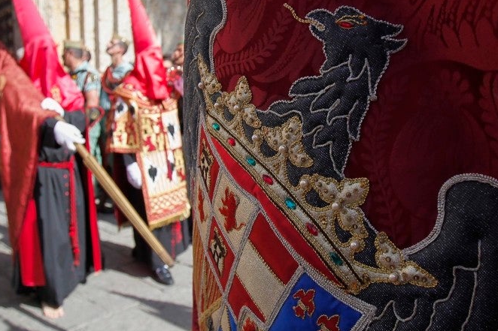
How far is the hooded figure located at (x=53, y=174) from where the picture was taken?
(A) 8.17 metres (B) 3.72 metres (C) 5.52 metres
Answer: B
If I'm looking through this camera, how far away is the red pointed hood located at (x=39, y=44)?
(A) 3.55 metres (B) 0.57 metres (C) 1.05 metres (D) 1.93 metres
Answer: A
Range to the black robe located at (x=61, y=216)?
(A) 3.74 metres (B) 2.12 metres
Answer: A
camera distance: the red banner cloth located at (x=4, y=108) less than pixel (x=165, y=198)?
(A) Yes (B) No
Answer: A
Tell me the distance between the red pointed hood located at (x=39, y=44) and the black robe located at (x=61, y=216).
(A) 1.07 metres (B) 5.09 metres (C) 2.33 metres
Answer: A
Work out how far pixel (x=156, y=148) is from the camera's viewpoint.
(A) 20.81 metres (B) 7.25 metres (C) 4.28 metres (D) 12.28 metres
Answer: C
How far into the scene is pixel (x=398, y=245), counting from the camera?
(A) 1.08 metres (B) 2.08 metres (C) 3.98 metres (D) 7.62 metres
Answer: A
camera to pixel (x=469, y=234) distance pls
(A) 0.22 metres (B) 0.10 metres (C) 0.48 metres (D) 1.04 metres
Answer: D
